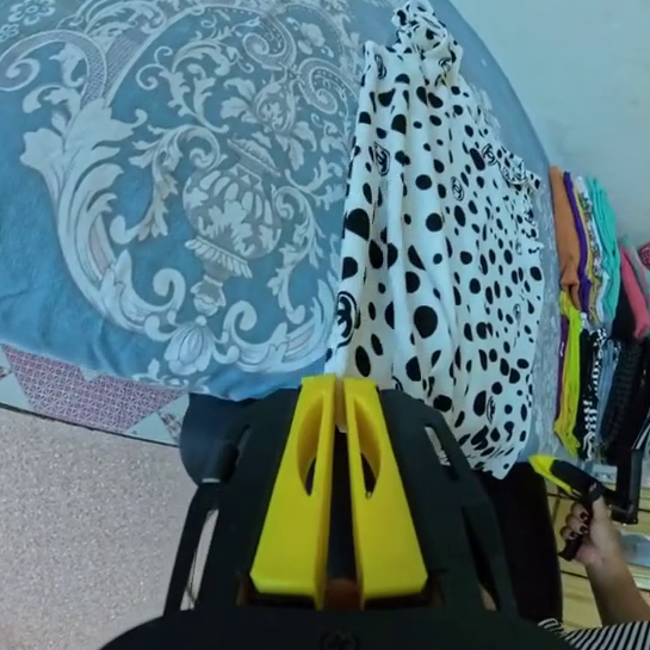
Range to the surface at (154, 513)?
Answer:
67.3 centimeters.
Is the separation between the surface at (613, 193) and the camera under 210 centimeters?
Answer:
Yes.
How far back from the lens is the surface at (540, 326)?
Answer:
71.7 centimeters.
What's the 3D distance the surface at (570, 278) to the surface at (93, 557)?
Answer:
151.6 centimeters.
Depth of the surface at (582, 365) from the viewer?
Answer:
79.8 centimeters.
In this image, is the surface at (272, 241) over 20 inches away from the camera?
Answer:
No.
